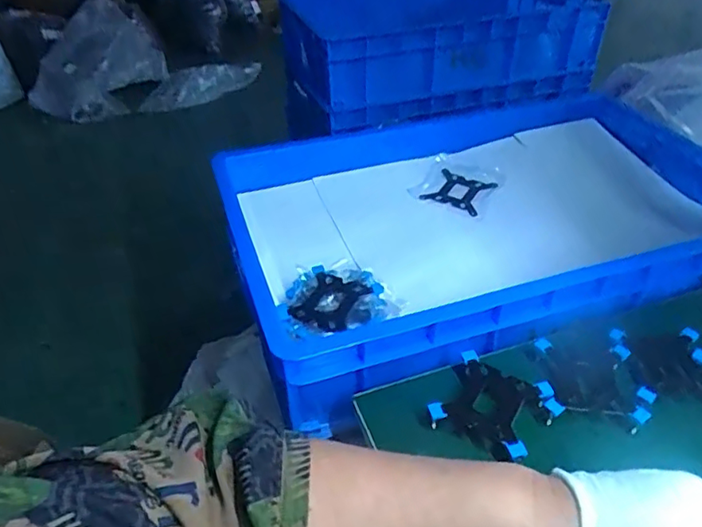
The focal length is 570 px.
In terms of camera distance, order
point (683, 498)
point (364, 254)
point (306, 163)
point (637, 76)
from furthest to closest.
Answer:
point (637, 76)
point (306, 163)
point (364, 254)
point (683, 498)

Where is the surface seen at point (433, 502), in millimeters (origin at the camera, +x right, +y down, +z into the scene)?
(51, 149, 358)

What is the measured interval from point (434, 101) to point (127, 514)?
111.2 cm

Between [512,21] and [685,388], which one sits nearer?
[685,388]

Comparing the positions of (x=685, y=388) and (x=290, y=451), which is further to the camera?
(x=685, y=388)

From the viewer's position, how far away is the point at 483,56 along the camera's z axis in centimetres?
121.6

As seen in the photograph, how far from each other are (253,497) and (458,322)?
0.29m

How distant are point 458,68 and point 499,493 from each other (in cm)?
103.9

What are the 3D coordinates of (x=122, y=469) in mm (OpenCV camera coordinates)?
(-129, 116, 323)

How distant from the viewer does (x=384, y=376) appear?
58.6 centimetres

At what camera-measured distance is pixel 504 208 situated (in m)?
0.80

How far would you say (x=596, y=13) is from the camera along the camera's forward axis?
127.9cm

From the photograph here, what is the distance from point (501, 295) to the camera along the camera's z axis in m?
0.57

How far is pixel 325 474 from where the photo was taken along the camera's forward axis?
37.5cm

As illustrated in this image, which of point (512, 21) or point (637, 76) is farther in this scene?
point (512, 21)

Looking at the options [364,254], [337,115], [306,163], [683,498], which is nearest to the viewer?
[683,498]

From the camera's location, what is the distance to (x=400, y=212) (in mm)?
819

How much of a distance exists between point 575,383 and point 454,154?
18.82 inches

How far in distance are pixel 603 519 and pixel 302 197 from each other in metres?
0.60

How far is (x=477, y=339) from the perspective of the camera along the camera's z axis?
60.5 centimetres

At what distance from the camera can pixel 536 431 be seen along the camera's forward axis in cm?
52.2

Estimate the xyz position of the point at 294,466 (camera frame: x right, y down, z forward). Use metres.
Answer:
(-0.037, 0.133, 0.375)

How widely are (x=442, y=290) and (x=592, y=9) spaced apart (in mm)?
922
